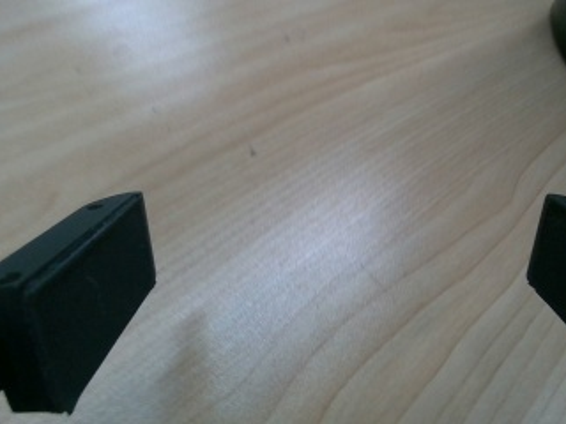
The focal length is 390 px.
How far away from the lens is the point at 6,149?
0.163 metres

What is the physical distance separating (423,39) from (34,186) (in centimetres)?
20.2

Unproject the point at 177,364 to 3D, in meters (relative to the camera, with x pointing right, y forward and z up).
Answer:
(-0.033, 0.125, -0.049)

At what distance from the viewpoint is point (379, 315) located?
133 mm

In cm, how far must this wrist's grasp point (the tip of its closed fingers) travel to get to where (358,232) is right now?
3.8

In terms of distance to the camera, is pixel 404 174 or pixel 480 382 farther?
pixel 404 174

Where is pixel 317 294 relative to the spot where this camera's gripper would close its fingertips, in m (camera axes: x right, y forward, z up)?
(-0.007, 0.025, -0.022)

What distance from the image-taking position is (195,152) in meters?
0.165

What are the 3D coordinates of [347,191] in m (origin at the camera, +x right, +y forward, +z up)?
(0.027, 0.158, 0.008)

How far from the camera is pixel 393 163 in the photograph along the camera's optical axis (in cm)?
16.6

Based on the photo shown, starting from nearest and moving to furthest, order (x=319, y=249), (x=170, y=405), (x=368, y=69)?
1. (x=170, y=405)
2. (x=319, y=249)
3. (x=368, y=69)

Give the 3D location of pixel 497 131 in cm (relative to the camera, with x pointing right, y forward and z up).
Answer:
(10.4, 17.7, 3.9)

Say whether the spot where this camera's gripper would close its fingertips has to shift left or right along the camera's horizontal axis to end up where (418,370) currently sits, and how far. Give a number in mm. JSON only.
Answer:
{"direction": "right", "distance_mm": 26}

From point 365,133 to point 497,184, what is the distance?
0.063 metres

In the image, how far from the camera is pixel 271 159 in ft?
0.540

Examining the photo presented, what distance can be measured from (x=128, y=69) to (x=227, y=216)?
9.3 cm

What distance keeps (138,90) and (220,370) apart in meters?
0.129

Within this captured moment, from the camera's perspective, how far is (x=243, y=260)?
142mm

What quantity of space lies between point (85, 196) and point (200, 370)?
3.15 inches

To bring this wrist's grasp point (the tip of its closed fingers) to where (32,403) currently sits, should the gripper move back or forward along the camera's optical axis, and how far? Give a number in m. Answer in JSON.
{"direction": "back", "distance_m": 0.048}

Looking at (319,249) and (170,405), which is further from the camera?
(319,249)

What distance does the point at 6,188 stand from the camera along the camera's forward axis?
0.155m

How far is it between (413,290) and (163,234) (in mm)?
95

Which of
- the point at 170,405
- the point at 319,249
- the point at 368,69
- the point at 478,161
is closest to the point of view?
the point at 170,405

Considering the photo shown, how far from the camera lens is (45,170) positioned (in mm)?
159

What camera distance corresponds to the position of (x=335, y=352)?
0.127 metres

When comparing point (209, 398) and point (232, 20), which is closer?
point (209, 398)
